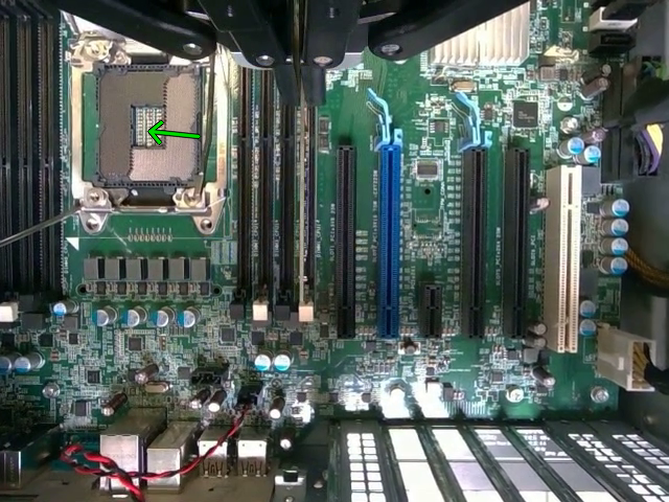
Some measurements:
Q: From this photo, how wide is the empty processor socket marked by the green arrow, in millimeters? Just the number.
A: 49
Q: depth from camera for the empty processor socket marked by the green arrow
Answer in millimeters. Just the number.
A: 199
